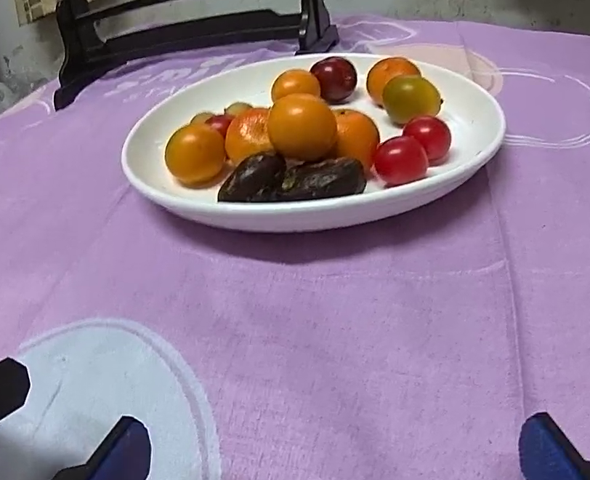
Range to the greenish tomato at (412, 97)? Round it.

12 inches

Between the greenish tomato at (412, 97) and the point at (407, 446), what's the distance? Round it.

9 inches

How far off is the dark plum at (334, 78) from whoever took this picture? Round it.

14 inches

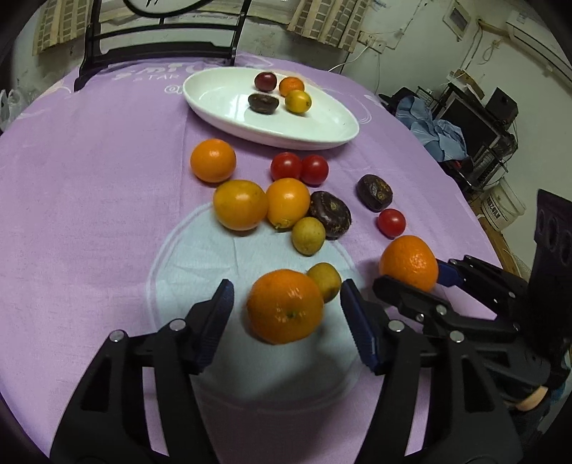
Range to the point at (368, 221)? Round it.

8 inches

Between the point at (368, 221) and the white oval plate at (321, 125), what's the distance? Round it.

7 inches

How far off is the white oval plate at (321, 125) from whoever took this picture? Round it.

12 inches

